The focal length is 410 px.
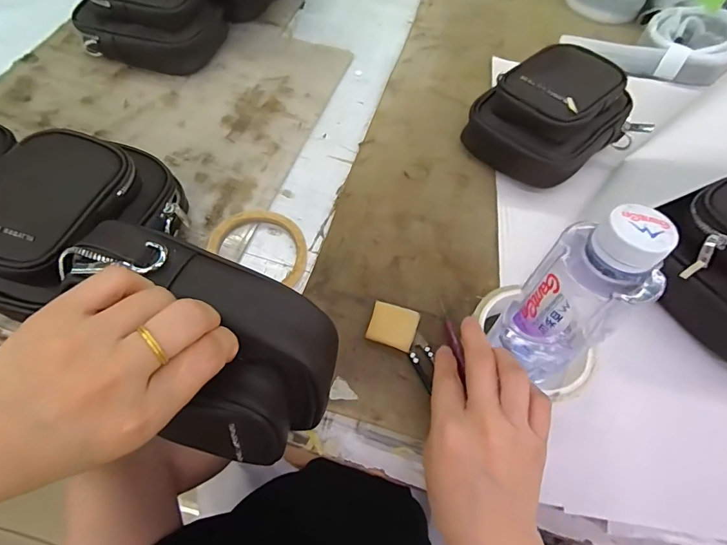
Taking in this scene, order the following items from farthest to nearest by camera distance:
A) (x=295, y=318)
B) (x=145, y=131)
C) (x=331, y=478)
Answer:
(x=331, y=478), (x=145, y=131), (x=295, y=318)

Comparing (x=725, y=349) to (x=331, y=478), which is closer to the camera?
(x=725, y=349)

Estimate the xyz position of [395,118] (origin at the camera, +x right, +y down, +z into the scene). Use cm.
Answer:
(3.7, -18.9, 51.4)

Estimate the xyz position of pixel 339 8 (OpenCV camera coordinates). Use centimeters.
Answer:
(-3.9, -41.1, 64.3)

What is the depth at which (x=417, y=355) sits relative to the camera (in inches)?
13.65

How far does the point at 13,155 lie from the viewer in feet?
0.995

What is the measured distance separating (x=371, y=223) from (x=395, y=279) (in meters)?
0.069

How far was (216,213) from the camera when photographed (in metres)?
0.412

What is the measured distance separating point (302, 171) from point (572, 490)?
0.384 m

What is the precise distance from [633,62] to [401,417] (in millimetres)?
587

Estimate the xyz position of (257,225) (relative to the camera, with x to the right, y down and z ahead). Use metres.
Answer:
(-0.109, -0.048, 0.415)

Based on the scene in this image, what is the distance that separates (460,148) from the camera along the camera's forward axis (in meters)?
0.488

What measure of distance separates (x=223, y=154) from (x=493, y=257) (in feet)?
1.020

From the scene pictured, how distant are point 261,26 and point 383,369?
0.527m

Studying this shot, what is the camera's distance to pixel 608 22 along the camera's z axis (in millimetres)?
670

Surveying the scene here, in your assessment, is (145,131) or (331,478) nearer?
(145,131)

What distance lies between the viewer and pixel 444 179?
462 mm

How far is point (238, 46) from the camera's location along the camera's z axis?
0.563 metres

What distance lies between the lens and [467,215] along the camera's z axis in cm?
43.9

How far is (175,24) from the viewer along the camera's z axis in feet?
1.589

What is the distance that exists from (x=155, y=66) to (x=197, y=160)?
0.168 m

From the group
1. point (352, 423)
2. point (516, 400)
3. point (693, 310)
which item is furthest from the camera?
point (693, 310)

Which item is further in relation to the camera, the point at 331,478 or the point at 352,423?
the point at 331,478
